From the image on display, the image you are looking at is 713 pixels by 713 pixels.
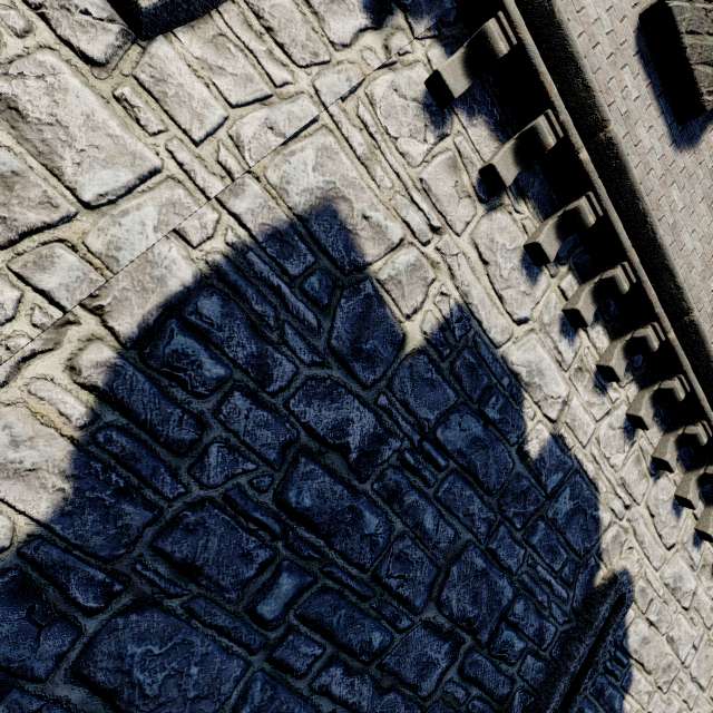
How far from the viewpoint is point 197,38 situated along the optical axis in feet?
8.75

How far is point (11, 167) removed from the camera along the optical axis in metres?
2.28

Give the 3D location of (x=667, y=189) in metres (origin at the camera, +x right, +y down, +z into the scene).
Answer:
(3.85, -2.06, 4.41)

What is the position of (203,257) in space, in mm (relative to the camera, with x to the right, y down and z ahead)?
(-1198, -771, 2789)

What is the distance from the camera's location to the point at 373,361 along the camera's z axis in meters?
3.44

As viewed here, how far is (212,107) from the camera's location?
2730mm

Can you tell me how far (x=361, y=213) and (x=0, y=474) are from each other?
333cm

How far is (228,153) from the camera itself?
9.17ft

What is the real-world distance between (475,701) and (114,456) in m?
4.88

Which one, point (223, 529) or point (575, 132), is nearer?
point (223, 529)

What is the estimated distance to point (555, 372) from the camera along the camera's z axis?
4480mm

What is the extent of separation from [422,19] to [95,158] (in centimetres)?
323

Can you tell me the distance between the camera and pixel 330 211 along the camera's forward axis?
319 centimetres

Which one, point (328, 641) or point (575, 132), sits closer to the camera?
point (328, 641)

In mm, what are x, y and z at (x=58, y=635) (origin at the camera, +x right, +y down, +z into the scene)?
(-2118, 1983, 2533)

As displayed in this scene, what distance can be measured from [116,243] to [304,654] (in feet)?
12.6

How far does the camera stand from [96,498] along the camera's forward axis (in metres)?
2.58

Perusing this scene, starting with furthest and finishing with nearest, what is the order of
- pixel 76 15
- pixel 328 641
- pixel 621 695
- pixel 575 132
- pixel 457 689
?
pixel 621 695 > pixel 457 689 > pixel 575 132 > pixel 328 641 > pixel 76 15

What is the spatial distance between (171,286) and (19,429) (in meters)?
1.36

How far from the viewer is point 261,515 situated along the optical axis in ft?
10.1

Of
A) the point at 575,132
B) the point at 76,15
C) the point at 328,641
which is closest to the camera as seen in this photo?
the point at 76,15

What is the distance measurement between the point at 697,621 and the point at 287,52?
10297 mm

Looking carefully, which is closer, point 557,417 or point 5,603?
point 5,603
